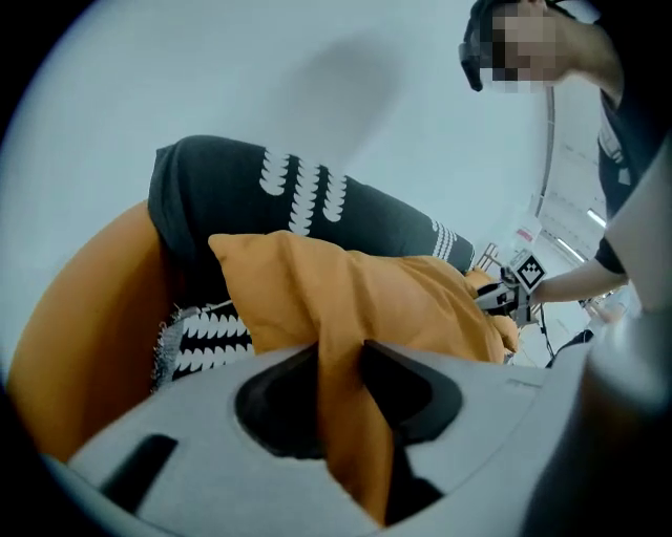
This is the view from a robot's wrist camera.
[request] I need the actual distance from the spot at pixel (x=316, y=175) to the spot at pixel (x=282, y=128), not the on-screen one. I need it in cm.
[reply] 12.5 centimetres
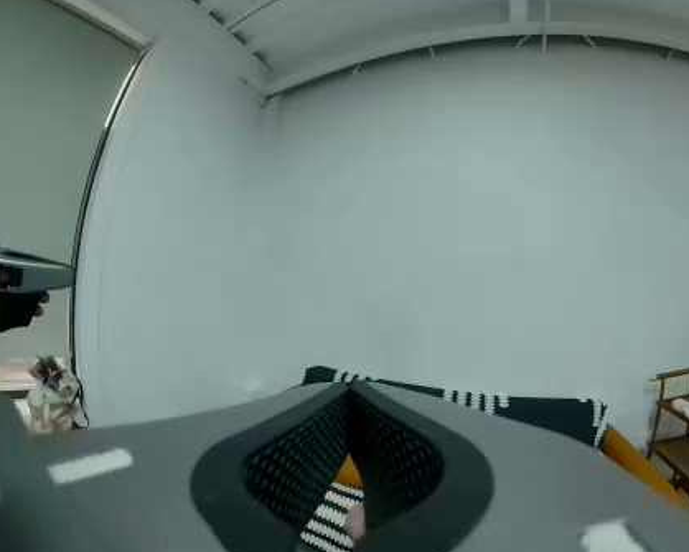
[request] I need the actual distance from the spot at pixel (x=192, y=68) to the spot at pixel (x=521, y=234), not the on-screen one. I need it in cm.
[reply] 221.4 centimetres
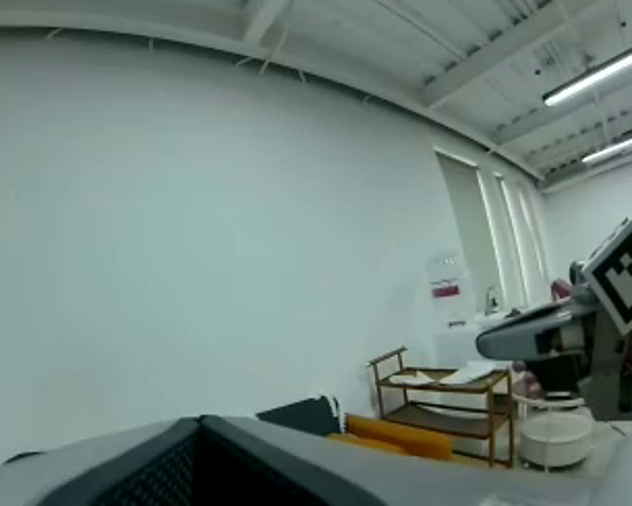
[request] I need the actual distance from the spot at pixel (x=81, y=380) to the spot at pixel (x=363, y=139), not the on-screen one. I need it in cm.
[reply] 244.7 centimetres
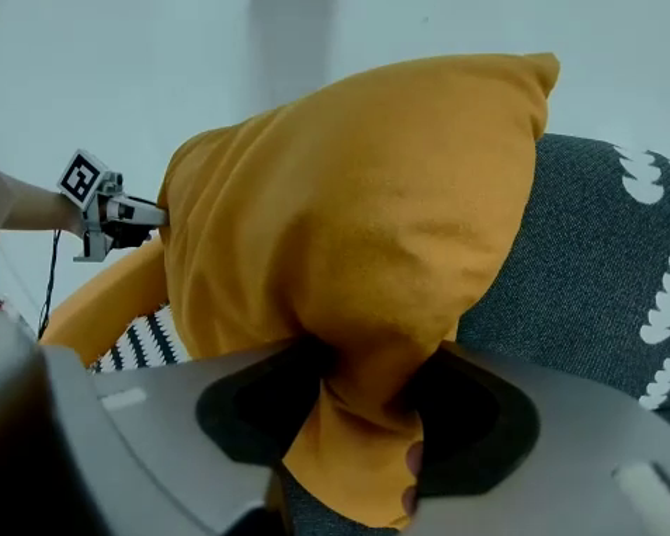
[request] I need the actual distance from the spot at pixel (x=517, y=256) to the spot at pixel (x=524, y=243), not the on-screen one. I need it in cm.
[reply] 1.3 centimetres
